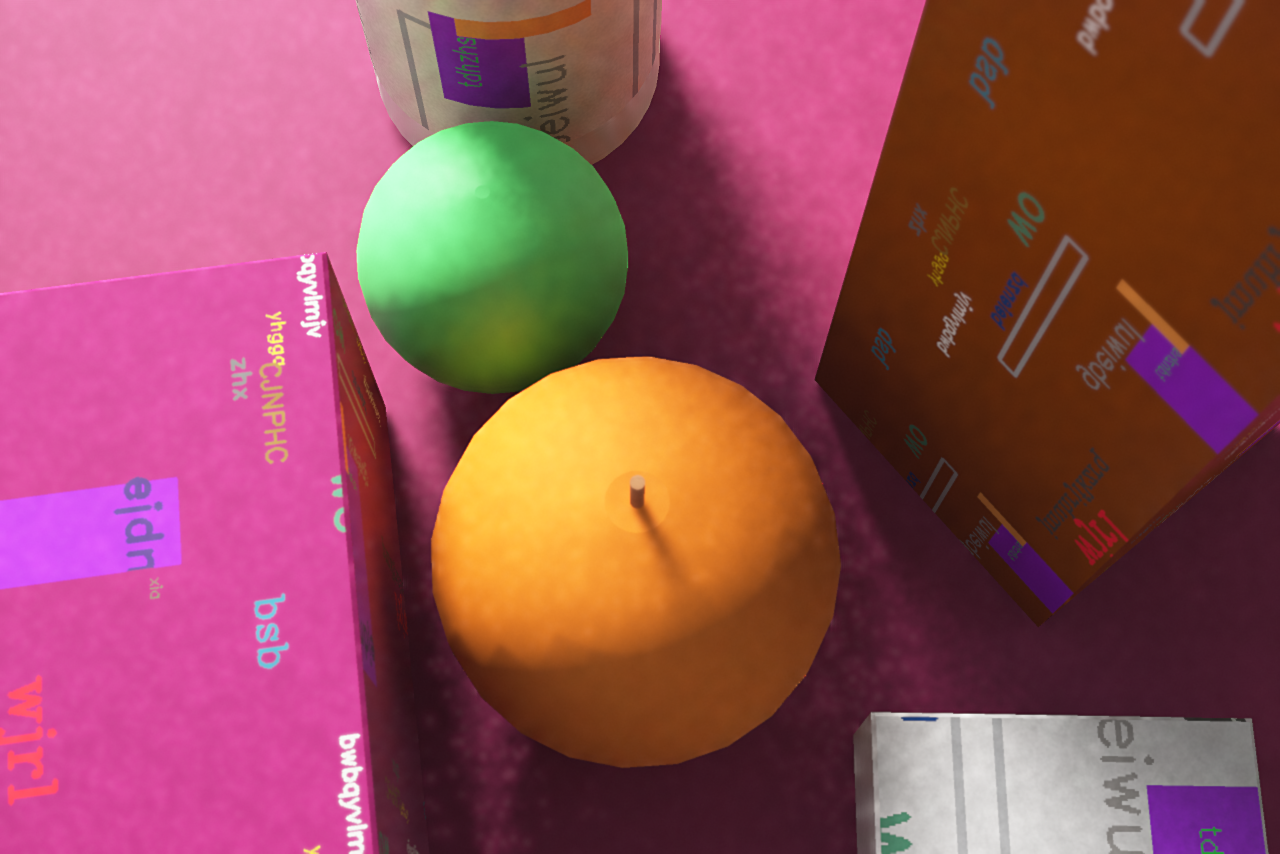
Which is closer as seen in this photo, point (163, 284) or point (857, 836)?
point (163, 284)

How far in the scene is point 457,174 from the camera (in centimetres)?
30.9

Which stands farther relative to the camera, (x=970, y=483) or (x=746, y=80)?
(x=746, y=80)

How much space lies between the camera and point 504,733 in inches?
12.84

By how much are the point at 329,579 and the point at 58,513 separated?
4.7 cm

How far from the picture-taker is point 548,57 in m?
0.326

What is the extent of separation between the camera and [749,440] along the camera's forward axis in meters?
0.280

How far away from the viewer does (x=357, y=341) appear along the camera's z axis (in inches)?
12.26

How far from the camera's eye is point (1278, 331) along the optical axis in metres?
0.203

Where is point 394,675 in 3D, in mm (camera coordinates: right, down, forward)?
(-46, 47, 298)

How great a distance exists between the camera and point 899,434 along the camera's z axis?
13.07 inches

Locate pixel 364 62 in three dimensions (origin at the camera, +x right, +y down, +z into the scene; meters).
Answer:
(-0.067, -0.088, 0.383)

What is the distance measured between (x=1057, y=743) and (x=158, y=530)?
0.169 m

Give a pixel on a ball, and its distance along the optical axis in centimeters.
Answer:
(492, 257), 30.5 centimeters

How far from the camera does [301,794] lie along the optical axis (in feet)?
0.809

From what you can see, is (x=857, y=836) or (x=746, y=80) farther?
(x=746, y=80)

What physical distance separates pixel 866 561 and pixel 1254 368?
137 mm

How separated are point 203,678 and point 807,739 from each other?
0.426 feet
